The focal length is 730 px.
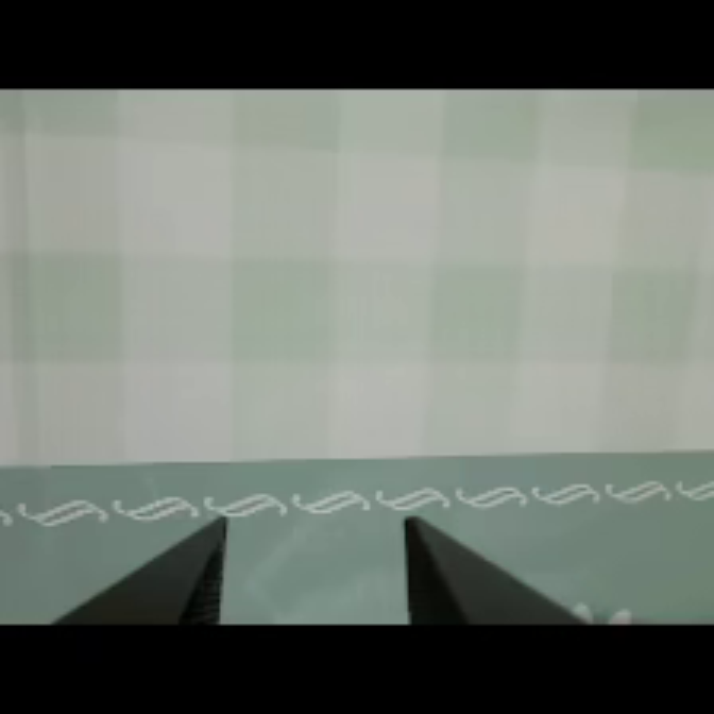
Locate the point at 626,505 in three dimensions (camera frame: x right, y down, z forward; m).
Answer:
(0.148, 0.051, 0.343)

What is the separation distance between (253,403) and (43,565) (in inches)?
4.21

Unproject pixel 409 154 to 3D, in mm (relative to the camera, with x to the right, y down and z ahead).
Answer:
(39, -96, 290)

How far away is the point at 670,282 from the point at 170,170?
221 millimetres

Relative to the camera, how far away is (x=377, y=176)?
289 mm

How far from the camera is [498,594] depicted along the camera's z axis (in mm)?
144

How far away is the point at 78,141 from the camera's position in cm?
26.5

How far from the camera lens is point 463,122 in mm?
291

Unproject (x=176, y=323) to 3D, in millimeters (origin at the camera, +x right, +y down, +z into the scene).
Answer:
(-52, -29, 286)

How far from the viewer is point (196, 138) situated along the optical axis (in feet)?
0.895

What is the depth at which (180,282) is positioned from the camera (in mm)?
283

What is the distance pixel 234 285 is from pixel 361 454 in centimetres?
9.0

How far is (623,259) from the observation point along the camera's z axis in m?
0.318

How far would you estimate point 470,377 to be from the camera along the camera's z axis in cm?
31.5

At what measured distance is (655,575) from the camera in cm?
35.3

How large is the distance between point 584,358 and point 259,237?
154mm

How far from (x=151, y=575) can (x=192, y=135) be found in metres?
0.181

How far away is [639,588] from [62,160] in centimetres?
31.7
